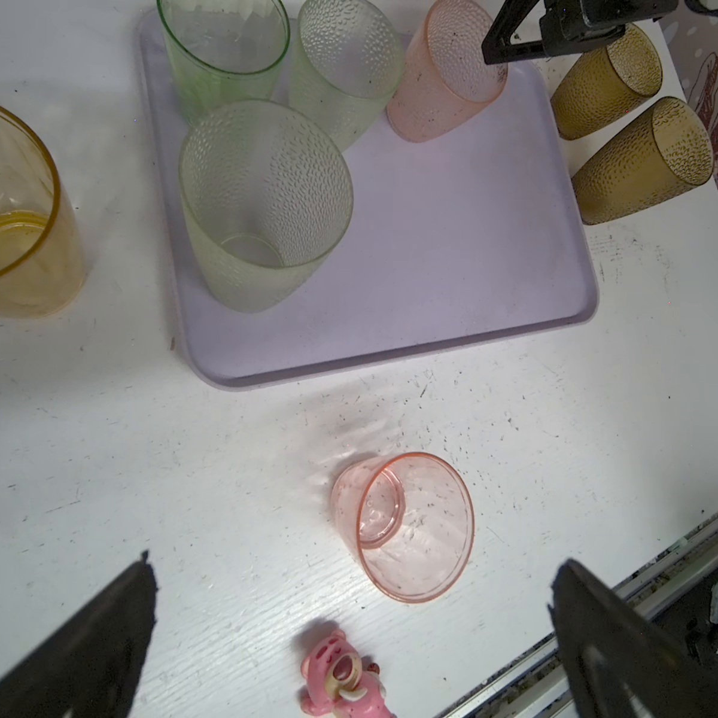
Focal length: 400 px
If the gripper and the amber tumbler near (656, 160) were listed in the camera's left-to-right order, would the amber tumbler near (656, 160) come first?

no

If you cut the photo vertically between the small frosted tumbler near (400, 502) and the amber tumbler near (656, 160), would the amber tumbler near (656, 160) be on the right-hand piece?

yes

